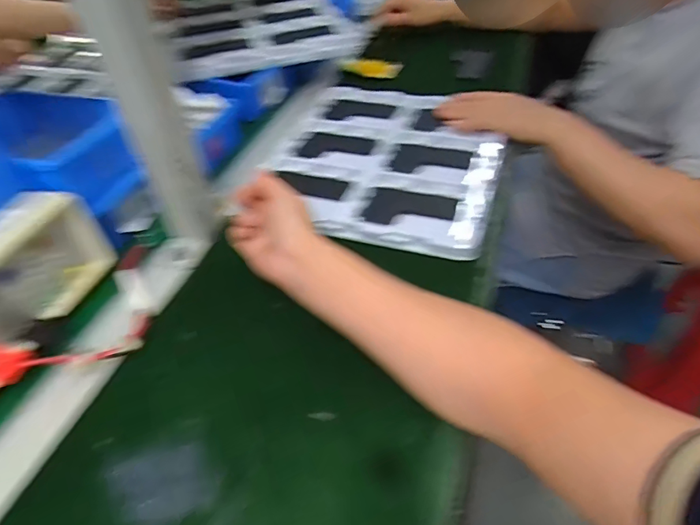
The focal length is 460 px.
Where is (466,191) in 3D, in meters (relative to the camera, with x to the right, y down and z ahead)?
(0.134, -0.082, 0.526)

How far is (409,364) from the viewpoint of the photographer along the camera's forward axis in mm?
343

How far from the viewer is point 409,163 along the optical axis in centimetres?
58.8

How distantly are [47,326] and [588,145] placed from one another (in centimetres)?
60.9

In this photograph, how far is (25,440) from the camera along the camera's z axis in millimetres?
358

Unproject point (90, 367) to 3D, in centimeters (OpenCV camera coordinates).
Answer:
(-21.8, 8.8, 38.5)

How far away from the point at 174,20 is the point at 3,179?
17.49 inches

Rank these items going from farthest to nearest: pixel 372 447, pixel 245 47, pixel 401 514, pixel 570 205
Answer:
pixel 570 205 > pixel 245 47 > pixel 372 447 > pixel 401 514

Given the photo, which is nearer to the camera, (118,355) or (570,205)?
(118,355)

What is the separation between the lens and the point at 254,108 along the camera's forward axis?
2.177 ft

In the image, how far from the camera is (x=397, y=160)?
1.949ft

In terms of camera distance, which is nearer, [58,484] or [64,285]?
[58,484]

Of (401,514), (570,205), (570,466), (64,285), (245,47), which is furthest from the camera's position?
(570,205)

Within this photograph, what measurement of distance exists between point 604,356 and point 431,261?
0.842 meters

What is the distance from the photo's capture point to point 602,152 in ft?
1.799

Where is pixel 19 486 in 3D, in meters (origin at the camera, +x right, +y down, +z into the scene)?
(-0.242, 0.164, 0.337)

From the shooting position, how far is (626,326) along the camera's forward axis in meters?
0.997

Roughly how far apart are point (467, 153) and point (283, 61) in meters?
0.304

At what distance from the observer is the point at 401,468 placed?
32.5 centimetres

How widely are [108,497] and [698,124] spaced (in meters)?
0.703

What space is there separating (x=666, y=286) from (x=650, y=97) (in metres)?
0.430

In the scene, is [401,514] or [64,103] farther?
[64,103]

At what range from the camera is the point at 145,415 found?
37.0 centimetres
